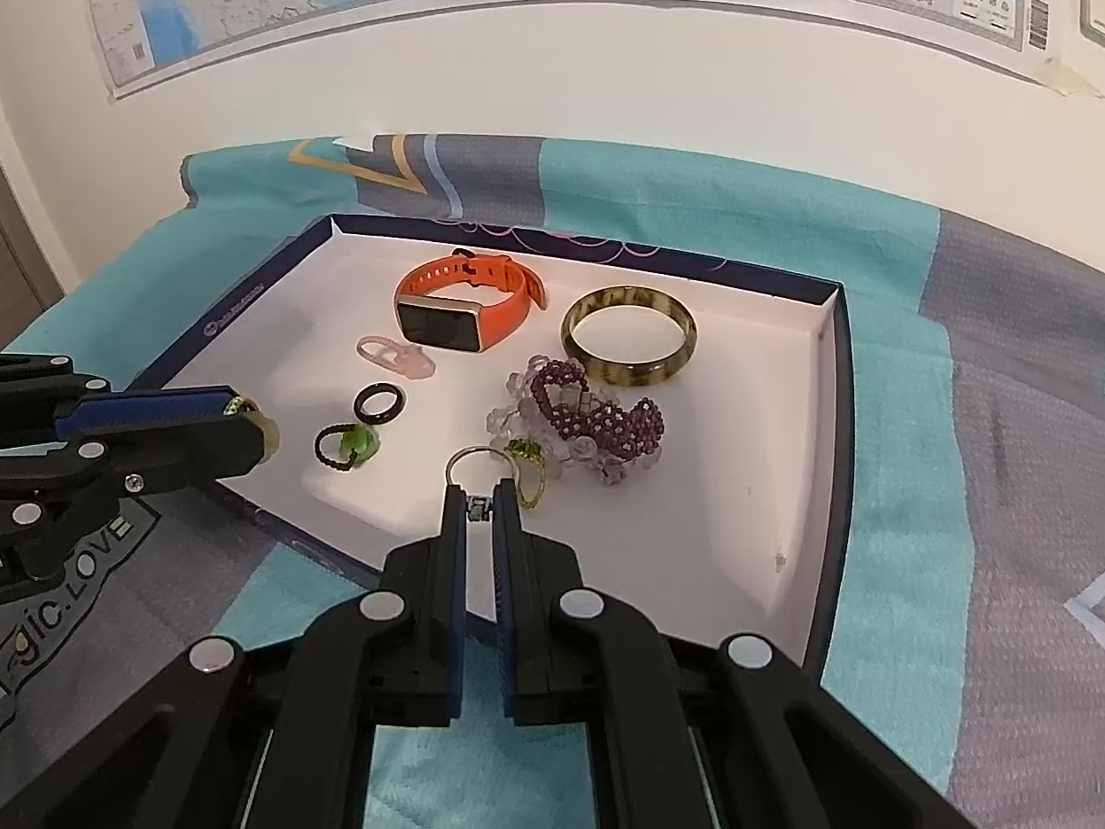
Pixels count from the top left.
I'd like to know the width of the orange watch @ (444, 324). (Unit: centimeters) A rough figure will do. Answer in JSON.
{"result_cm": 7}
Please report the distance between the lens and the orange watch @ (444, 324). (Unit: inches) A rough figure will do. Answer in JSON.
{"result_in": 10}
